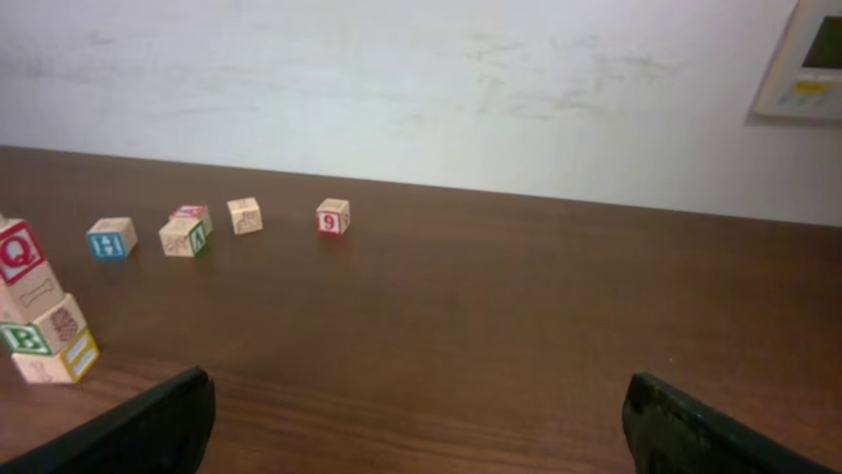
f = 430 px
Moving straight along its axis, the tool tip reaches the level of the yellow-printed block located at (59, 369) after 153 millimetres.
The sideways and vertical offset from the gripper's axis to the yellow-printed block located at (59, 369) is 247 millimetres left and 133 millimetres down.
